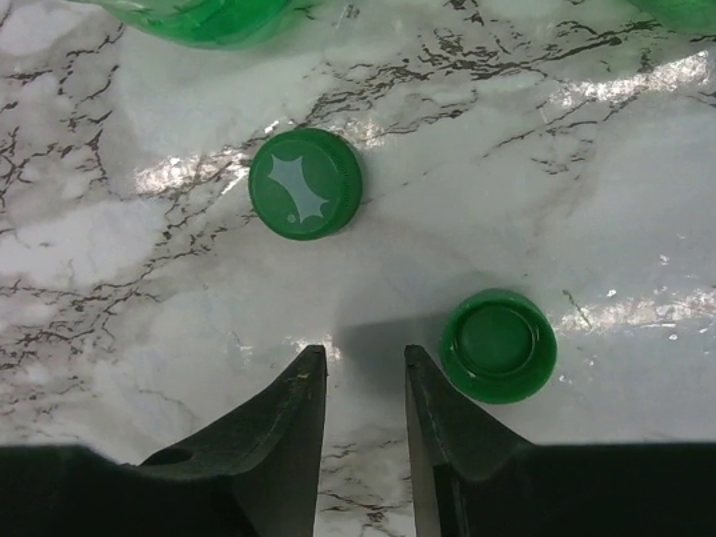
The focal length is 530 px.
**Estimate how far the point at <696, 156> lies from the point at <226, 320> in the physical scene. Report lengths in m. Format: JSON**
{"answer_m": 0.140}

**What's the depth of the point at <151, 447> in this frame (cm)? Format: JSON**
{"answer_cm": 18.8}

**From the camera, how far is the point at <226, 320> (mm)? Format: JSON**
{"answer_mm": 169}

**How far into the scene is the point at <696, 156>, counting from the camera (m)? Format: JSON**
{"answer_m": 0.126}

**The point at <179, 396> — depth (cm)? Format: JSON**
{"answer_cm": 18.0}

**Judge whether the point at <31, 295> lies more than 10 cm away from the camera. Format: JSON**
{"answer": true}

